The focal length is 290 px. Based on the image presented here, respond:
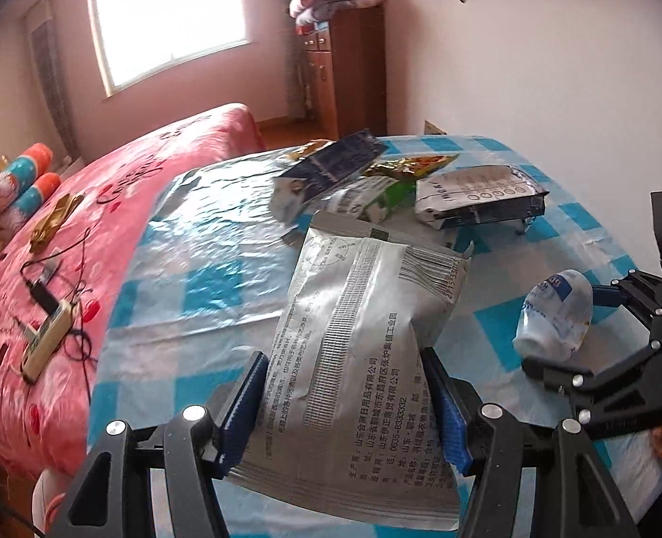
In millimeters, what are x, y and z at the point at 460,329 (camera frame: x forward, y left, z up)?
(191, -94, -43)

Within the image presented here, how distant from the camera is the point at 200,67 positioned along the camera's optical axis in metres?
1.877

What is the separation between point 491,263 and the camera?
23.4 centimetres

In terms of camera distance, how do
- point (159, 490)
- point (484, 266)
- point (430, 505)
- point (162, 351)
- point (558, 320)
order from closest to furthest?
point (430, 505)
point (159, 490)
point (558, 320)
point (162, 351)
point (484, 266)

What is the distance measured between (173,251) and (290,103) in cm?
246.8

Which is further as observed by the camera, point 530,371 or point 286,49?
point 286,49

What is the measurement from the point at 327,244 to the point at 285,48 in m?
2.607

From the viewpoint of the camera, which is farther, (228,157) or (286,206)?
(228,157)

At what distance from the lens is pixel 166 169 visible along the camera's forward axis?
0.720 metres

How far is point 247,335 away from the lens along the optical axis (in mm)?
203

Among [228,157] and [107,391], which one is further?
[228,157]

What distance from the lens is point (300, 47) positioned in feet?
6.296

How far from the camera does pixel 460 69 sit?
0.763 m

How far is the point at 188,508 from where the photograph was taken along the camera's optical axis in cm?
3.7

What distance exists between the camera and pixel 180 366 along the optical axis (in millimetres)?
186

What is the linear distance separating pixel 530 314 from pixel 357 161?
0.201 metres

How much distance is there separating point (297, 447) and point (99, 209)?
962mm

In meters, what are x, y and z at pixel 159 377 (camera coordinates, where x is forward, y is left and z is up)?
(0.178, 0.130, -0.079)

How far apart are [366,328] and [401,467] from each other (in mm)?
50

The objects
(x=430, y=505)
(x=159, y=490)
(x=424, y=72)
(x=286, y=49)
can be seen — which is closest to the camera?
(x=430, y=505)

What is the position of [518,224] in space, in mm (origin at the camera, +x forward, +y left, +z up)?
(259, -199, 50)

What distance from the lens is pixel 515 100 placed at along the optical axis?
0.590 metres

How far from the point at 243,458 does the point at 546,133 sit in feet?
2.763
